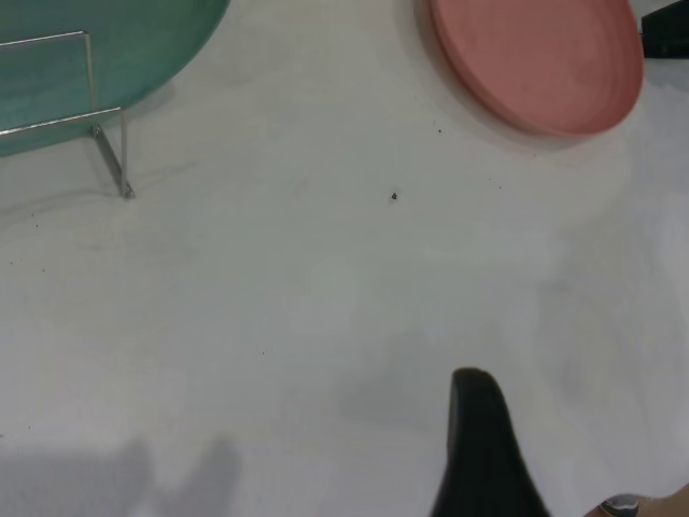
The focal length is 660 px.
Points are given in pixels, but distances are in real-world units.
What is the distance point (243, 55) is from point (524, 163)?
0.215m

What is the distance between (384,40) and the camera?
0.462 m

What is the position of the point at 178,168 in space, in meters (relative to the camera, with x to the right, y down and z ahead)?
(-0.098, -0.056, 0.375)

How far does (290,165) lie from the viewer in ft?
1.330

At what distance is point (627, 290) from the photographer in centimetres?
49.4

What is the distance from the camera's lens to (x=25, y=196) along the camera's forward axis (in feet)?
1.105

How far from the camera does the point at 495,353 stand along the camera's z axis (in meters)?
0.431

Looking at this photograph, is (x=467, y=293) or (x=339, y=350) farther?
(x=467, y=293)

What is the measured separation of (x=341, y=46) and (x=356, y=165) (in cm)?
8.5

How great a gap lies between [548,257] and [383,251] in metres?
0.132

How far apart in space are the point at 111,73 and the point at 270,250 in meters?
0.125

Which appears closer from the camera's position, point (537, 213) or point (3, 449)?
point (3, 449)

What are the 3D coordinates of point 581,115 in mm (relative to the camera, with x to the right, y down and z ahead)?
(178, -117, 513)

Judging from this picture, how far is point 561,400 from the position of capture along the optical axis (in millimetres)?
442

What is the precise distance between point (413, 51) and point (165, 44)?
202mm

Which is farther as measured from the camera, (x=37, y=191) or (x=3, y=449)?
(x=37, y=191)

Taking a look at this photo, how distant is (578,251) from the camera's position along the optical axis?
1.592 ft

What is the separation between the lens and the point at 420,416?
39.7 cm

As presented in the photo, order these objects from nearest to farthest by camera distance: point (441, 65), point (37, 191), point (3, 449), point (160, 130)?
point (3, 449)
point (37, 191)
point (160, 130)
point (441, 65)

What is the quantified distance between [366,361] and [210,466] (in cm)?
10.7

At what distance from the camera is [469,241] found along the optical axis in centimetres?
44.7

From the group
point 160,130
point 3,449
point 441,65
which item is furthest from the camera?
point 441,65

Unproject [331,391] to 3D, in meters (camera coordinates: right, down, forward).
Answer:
(-0.012, 0.072, 0.378)
